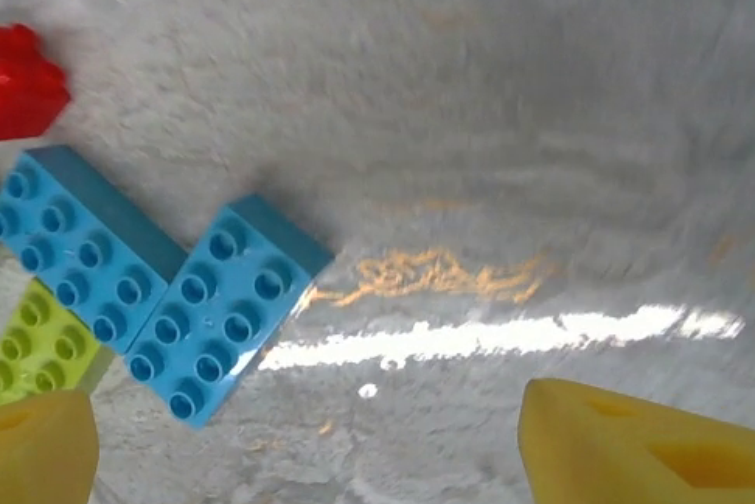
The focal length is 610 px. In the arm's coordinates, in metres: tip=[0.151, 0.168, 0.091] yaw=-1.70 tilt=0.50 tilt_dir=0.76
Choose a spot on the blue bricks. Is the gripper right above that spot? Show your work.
Blue bricks: at (222, 307)
Spot straight below the gripper: (419, 276)
Offset right in the image ~ -0.050 m
Offset up in the image ~ -0.009 m
Image right, in the arm's axes = (cos(yaw), sin(yaw)) = (cos(-1.70), sin(-1.70)) = (-0.129, -0.992)
Image up, in the arm's axes = (-sin(yaw), cos(yaw)) = (0.992, -0.129)
Move = offset right * image right + offset up * image up = -0.050 * (-0.129, -0.992) + (-0.009) * (0.992, -0.129) = (-0.002, 0.051) m
Target = tip + move = (0.151, 0.168) + (-0.002, 0.051) = (0.149, 0.219) m
Length of the move = sqrt((-0.002)**2 + 0.051**2) = 0.051 m
Lined up (within 0.02 m)? 0.051 >= 0.02, so no
